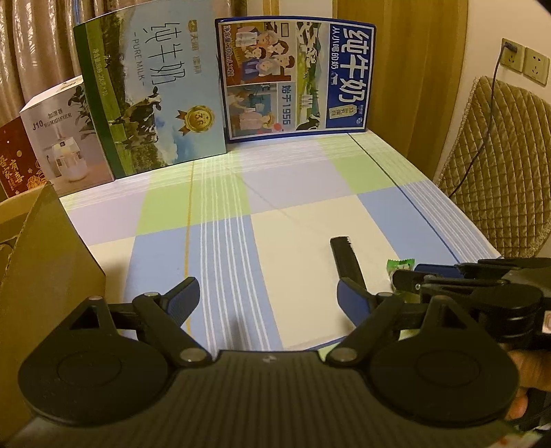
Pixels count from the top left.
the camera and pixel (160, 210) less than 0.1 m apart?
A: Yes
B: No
B: No
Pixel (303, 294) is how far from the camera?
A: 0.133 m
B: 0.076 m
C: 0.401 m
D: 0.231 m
D: 0.231 m
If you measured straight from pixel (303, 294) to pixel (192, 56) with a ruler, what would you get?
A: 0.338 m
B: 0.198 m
A: 0.338 m
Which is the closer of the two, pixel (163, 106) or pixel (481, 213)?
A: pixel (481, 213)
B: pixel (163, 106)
B: pixel (163, 106)
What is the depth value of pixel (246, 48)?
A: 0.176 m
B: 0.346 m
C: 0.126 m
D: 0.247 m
B: 0.346 m
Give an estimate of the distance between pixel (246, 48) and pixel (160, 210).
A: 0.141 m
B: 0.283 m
B: 0.283 m
